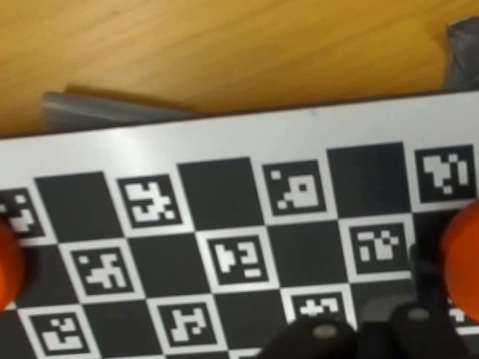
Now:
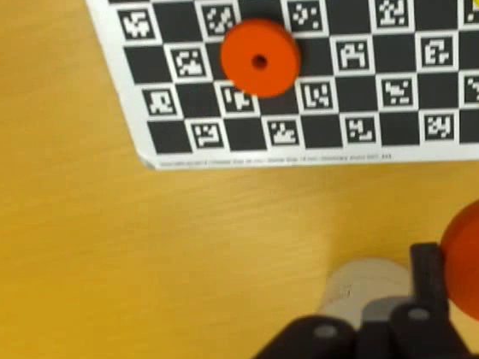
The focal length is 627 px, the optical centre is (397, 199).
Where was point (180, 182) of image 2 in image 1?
out of view
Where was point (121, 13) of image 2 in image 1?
out of view
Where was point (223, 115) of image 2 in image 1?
out of view
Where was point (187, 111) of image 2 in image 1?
out of view
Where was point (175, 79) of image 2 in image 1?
out of view
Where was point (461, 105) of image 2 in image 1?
out of view
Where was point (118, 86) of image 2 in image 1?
out of view
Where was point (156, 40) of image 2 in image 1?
out of view
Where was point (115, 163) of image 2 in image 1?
out of view
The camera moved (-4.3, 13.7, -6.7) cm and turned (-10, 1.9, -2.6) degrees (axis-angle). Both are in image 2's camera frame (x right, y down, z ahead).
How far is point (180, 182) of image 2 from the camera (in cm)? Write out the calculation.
Same point in image 1: out of view, so can't triangulate
Depth by eye ≈ 35.0 cm
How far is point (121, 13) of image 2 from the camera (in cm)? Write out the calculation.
Same point in image 1: out of view, so can't triangulate
Depth by eye ≈ 29.0 cm
